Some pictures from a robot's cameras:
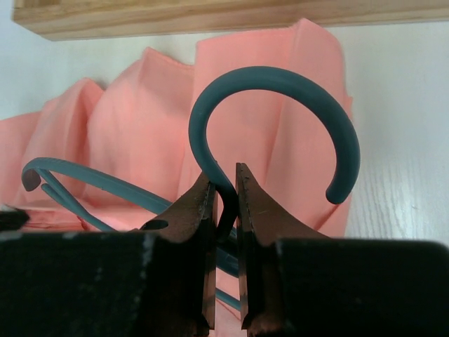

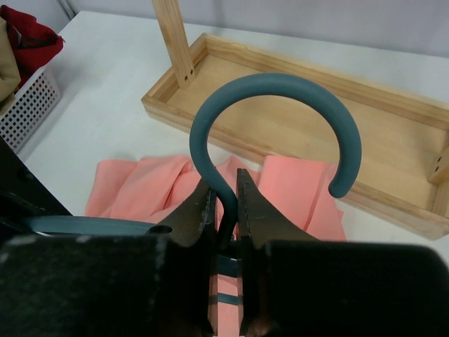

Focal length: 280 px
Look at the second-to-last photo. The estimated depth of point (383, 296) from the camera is 3.7 centimeters.
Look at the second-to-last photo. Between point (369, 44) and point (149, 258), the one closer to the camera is point (149, 258).
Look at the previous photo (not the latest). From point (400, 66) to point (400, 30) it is 3.1 centimeters.
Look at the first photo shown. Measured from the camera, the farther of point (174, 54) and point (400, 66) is point (174, 54).
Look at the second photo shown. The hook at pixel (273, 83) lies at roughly 8.7 centimeters from the camera.
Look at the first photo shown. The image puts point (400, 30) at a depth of 24.1 centimeters.
